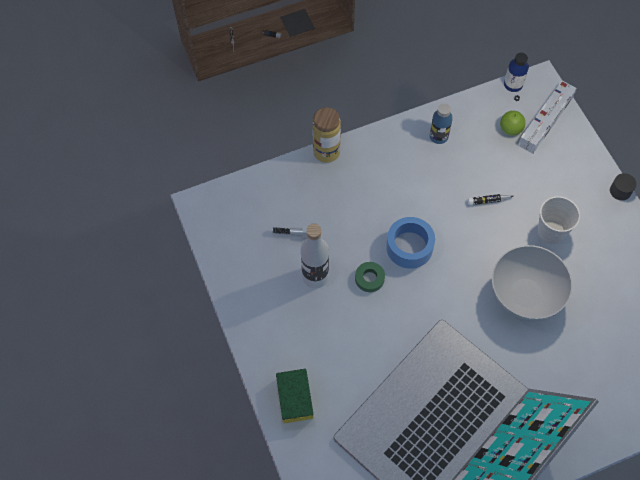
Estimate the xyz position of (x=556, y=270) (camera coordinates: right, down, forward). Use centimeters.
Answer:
(52.1, 6.7, 201.4)

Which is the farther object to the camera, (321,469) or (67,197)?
(67,197)

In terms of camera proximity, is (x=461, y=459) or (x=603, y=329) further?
(x=603, y=329)

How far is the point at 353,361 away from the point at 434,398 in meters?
0.189

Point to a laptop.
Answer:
[458, 418]

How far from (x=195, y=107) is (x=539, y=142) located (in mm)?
1522

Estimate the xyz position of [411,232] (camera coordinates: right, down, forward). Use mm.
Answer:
(210, -17, 2101)

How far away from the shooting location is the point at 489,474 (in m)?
1.763

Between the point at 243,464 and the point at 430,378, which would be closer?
the point at 430,378

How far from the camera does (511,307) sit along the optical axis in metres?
2.004

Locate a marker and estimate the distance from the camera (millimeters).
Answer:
[487,199], 2118 millimeters

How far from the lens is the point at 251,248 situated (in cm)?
208.7

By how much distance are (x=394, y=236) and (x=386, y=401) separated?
377 mm

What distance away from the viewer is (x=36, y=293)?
299.9cm

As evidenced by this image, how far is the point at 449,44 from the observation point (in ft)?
11.254

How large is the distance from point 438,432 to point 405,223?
1.543ft

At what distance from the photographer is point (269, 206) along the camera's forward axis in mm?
2135

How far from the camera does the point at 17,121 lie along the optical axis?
3297 millimetres

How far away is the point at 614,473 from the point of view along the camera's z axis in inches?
107.26
